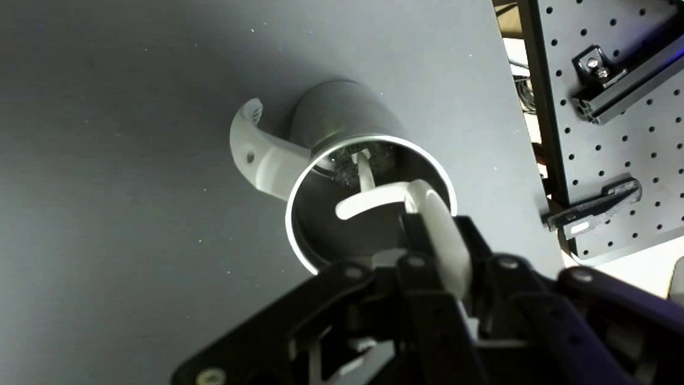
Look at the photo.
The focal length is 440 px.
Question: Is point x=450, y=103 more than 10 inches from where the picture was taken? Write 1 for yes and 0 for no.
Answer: 1

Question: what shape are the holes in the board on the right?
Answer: small and round

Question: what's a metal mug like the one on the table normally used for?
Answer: it's normally used for holding drinks.

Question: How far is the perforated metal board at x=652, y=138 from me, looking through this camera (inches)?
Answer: approximately 18.3 inches

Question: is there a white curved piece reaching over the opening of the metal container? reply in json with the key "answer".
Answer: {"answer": "yes"}

